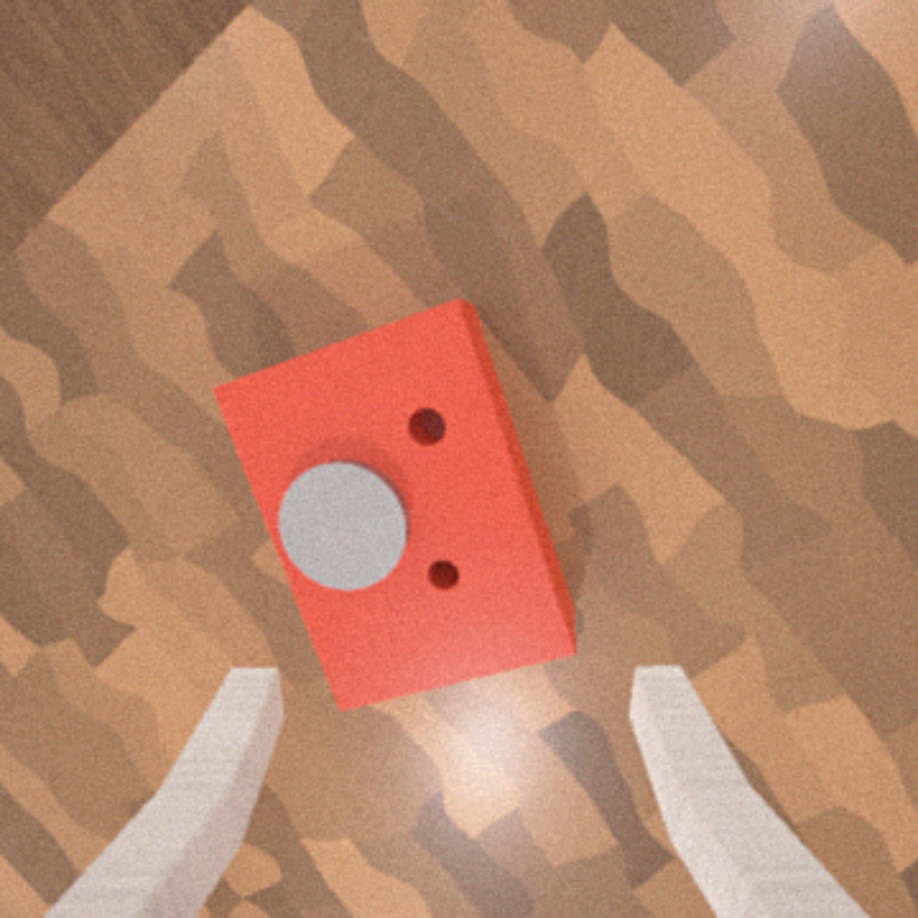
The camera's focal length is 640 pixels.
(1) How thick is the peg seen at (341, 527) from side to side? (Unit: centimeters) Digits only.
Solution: 4.7
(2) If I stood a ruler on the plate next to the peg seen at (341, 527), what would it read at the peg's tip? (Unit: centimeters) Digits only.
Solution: 0.8
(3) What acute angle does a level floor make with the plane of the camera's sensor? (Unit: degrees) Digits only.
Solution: 14
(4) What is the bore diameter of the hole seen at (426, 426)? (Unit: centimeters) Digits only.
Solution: 1.4
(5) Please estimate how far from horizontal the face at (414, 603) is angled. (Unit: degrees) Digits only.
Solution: 0
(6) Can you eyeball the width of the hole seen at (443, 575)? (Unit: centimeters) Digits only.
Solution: 1.2
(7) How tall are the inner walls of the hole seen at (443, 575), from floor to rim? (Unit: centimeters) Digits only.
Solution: 1.9
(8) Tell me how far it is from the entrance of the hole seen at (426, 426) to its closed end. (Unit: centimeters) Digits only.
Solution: 2.0
